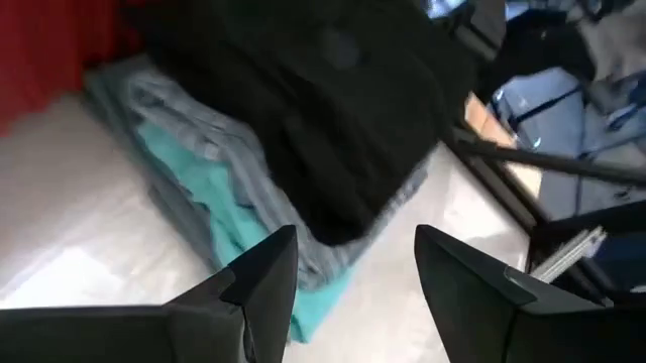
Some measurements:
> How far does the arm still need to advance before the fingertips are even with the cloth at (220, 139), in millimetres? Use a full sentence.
The along-axis distance from the fingertips to the cloth at (220, 139) works out to 126 millimetres.
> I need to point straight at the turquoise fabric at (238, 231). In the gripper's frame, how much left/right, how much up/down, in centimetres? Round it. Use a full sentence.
The in-plane displacement from the gripper axis to the turquoise fabric at (238, 231) amounts to 8 centimetres to the left and 6 centimetres down.
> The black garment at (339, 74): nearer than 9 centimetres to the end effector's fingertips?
no
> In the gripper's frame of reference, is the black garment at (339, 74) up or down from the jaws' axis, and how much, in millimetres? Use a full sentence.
The up/down move of the end effector in its own frame that lines it up with the black garment at (339, 74) is 50 millimetres up.
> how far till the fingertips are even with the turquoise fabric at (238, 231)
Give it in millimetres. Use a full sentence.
Along the tool axis, the turquoise fabric at (238, 231) sits beyond the tool tip by 120 millimetres.
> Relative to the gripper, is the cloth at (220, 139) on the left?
yes
